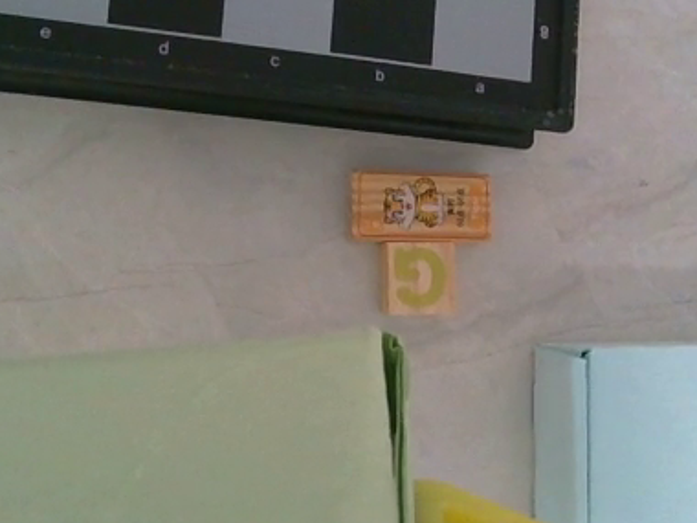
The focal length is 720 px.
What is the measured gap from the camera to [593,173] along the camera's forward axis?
33.0cm

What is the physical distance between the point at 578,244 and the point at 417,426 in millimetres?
111

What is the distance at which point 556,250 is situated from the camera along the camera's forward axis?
326 mm

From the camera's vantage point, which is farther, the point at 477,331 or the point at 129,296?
the point at 477,331

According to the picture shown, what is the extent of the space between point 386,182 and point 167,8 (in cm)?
10.7

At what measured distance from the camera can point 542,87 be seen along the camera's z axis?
28.2 centimetres

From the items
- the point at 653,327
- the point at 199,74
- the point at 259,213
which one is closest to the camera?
the point at 199,74

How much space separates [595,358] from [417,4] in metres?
0.155

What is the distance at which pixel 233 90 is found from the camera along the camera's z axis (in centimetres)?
26.2

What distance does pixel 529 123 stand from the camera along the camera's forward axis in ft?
0.924

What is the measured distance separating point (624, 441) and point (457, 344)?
3.09 inches

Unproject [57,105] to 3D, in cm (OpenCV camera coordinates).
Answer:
(-11.6, -6.2, 28.9)

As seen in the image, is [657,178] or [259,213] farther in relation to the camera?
[657,178]

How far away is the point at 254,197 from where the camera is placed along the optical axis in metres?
0.302

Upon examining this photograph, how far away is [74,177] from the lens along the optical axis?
29.0 cm

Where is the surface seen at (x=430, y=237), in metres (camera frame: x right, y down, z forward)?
(0.034, -0.010, 0.300)

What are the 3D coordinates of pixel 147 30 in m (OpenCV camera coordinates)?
(-0.071, -0.082, 0.256)

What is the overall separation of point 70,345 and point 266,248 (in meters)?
0.086

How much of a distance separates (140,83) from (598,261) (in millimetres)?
213

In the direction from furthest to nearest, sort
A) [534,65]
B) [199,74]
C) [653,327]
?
[653,327] → [534,65] → [199,74]

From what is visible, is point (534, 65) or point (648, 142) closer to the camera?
point (534, 65)

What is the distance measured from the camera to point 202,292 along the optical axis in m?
0.298

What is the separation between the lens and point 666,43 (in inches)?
13.33
